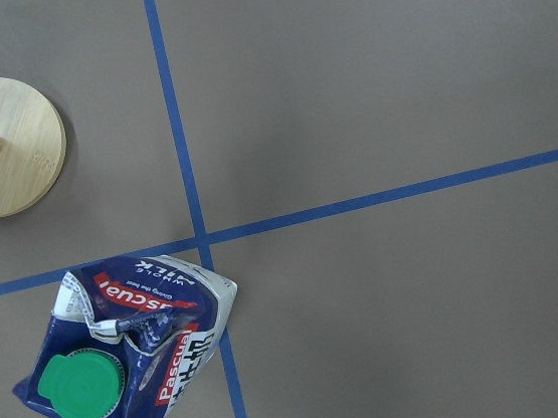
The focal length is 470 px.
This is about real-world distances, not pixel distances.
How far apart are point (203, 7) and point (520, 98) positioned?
0.303 m

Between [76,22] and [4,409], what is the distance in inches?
13.91

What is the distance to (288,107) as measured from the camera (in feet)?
1.393

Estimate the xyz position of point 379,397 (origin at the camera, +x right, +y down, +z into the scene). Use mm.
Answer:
(85, 159, 400)

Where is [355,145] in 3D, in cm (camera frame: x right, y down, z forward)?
(6.9, -5.7, 42.1)

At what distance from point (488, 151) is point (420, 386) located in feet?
0.700

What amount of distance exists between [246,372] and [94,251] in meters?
0.170

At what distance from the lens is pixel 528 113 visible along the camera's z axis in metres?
0.425

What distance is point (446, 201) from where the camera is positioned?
1.368ft

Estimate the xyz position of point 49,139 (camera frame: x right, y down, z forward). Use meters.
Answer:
(-0.203, -0.062, 0.408)

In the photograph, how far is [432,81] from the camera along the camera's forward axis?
42.8 cm

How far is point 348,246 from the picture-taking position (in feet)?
1.354

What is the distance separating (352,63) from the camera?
0.429 meters

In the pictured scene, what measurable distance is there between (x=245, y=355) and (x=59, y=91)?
292 millimetres

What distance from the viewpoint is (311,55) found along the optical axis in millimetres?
430

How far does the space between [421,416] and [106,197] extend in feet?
1.087

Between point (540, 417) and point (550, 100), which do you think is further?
point (550, 100)

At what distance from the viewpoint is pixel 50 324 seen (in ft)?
0.703

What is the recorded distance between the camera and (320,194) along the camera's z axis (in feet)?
1.368

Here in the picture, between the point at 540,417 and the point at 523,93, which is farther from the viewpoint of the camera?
the point at 523,93
